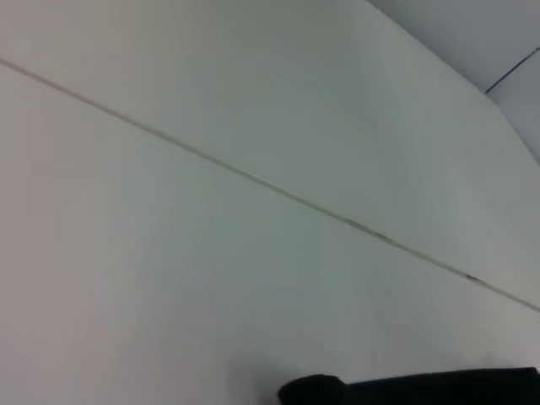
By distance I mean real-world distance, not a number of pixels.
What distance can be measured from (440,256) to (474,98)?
0.62m

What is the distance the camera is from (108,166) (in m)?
0.23

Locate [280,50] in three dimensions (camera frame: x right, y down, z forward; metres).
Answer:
(0.014, -0.139, 0.461)

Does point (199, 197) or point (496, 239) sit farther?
point (496, 239)

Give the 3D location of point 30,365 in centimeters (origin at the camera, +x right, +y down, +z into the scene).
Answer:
(-7.1, 4.9, 15.8)

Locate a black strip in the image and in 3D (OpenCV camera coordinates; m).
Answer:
(422, 387), at (0.083, 0.096, 0.274)

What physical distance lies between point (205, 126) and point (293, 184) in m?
0.07

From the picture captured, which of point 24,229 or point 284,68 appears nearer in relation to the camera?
point 24,229

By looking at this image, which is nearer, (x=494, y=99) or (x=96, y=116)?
(x=96, y=116)

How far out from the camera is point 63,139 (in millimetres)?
226

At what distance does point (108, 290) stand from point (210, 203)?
0.274 ft

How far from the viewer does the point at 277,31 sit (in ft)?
1.60

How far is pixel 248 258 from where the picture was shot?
10.07 inches

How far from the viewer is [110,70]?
27.9 cm

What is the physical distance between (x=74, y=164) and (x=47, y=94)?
0.132 ft

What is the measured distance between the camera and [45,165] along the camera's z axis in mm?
211

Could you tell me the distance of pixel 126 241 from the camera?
213 millimetres

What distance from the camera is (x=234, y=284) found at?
23.8 cm
